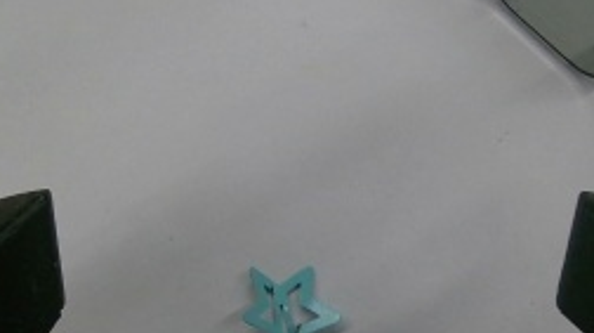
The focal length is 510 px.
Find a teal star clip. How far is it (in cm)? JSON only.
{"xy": [288, 312], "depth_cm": 14.5}
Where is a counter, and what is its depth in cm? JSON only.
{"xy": [128, 98], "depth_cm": 18.1}
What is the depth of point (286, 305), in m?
0.14
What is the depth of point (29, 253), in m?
0.08
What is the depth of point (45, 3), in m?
0.20
